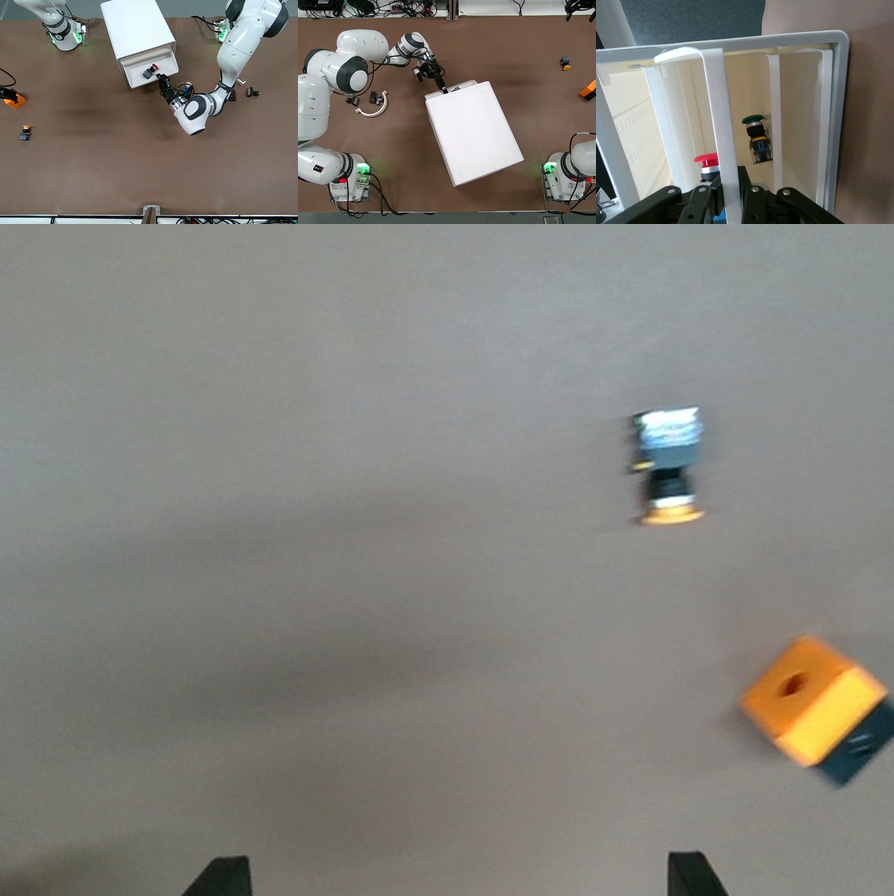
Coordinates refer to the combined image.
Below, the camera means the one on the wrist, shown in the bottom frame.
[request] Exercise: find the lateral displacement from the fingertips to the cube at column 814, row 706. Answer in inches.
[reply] Should be 8.8 inches right.
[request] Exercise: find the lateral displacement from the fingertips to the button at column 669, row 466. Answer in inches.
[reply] Should be 4.9 inches right.
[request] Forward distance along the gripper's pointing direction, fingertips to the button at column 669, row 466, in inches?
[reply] Roughly 12.8 inches ahead of the tips.
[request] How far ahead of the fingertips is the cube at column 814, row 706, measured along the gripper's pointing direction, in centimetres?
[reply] 31.1 centimetres in the pointing direction.
